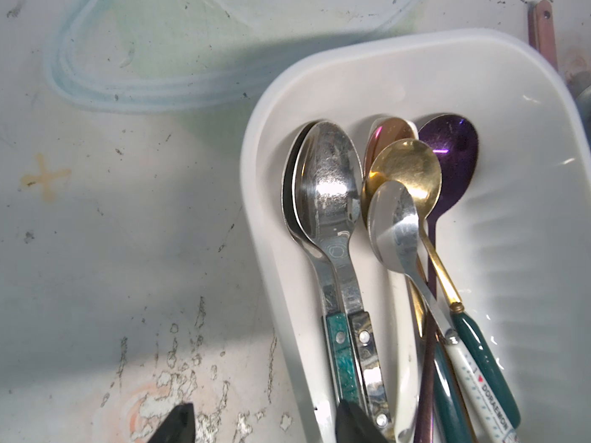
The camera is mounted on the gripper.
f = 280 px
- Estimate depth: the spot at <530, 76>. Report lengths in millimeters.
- Somewhere near 153 millimeters.
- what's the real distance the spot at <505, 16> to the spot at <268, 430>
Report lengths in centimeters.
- Best guess: 31.8 centimeters.
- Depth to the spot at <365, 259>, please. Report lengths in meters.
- Estimated at 0.178 meters.
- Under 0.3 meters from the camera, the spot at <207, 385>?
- yes
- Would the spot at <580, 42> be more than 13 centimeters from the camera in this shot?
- yes
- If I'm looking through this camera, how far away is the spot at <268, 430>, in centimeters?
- Approximately 15.2 centimeters.
